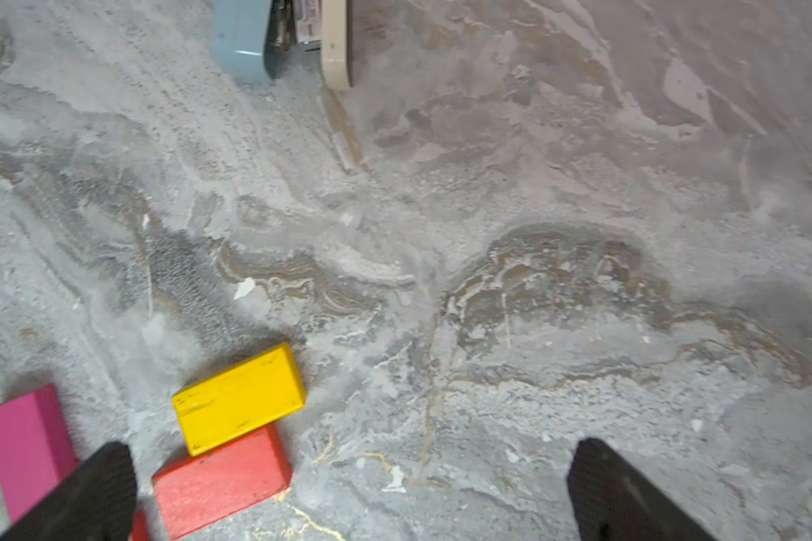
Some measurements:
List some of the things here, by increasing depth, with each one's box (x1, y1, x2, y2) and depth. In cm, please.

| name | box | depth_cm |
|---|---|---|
| red block | [152, 424, 292, 540] | 21.7 |
| yellow block | [173, 343, 306, 456] | 21.9 |

